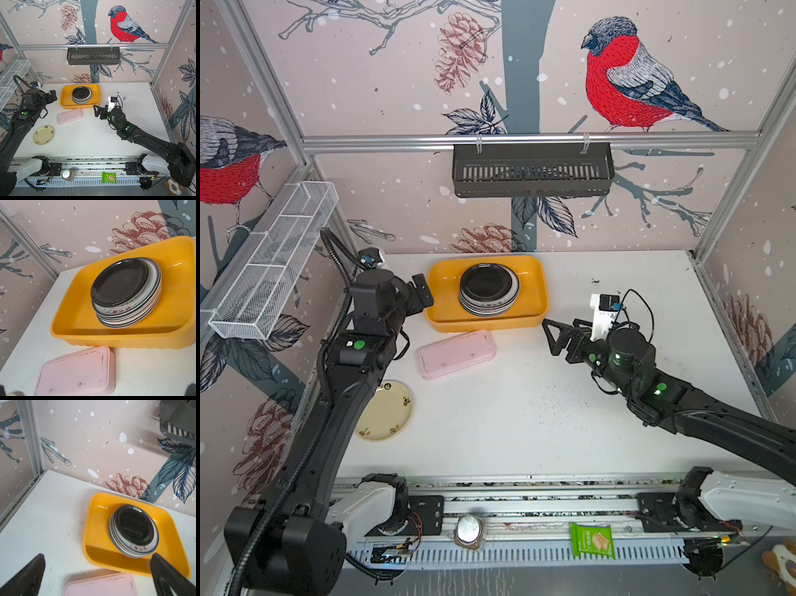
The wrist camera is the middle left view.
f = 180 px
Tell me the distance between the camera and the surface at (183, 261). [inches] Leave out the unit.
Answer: 17.0
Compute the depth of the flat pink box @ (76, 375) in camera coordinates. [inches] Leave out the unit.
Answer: 15.2
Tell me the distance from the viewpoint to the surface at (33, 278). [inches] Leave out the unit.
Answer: 31.9
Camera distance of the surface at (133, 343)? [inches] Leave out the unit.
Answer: 13.3
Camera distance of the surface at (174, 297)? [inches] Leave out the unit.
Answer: 15.8
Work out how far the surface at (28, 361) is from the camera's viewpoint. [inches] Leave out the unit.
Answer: 22.1
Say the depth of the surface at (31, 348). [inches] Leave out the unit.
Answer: 23.3
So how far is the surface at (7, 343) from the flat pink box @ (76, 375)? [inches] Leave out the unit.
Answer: 17.5
